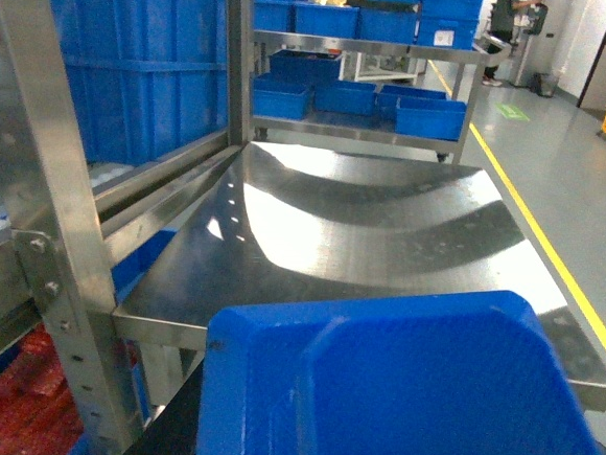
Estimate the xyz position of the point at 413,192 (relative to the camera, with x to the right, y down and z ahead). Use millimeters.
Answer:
(212, -66, 812)

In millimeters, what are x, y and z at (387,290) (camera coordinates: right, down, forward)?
(108, 81, 538)

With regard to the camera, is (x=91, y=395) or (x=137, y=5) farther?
(x=137, y=5)

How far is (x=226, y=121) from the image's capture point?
40.95 inches

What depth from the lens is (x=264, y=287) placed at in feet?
1.737

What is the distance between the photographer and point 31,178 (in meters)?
0.349

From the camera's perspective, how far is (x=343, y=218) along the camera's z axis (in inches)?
27.96

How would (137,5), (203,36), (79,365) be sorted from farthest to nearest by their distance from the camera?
(203,36)
(137,5)
(79,365)

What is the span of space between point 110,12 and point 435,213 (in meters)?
0.602

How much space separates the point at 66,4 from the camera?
2.131 feet

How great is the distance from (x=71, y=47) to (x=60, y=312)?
462 mm

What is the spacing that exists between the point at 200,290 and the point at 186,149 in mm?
367

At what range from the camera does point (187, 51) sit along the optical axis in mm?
813

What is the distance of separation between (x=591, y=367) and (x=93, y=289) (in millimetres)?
530

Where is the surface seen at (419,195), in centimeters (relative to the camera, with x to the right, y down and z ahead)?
(22.2, -6.1, 80.4)

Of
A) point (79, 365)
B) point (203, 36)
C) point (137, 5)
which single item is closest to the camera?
point (79, 365)

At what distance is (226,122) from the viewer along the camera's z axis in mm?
1041

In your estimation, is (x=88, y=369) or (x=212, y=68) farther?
(x=212, y=68)

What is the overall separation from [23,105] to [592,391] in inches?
22.85

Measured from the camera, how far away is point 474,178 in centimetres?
89.6

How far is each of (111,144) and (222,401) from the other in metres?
0.739

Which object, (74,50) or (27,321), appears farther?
(74,50)

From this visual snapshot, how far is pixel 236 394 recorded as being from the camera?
0.071 m
